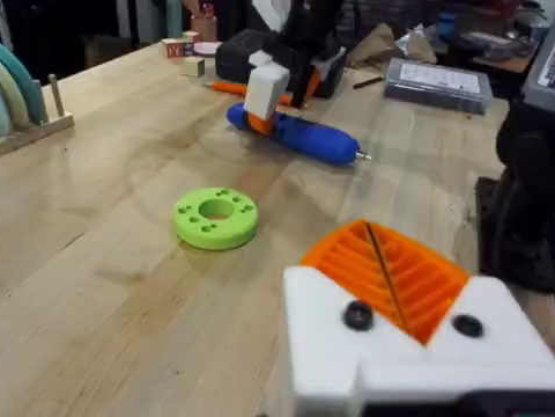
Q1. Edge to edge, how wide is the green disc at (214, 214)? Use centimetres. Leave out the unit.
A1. 8.4

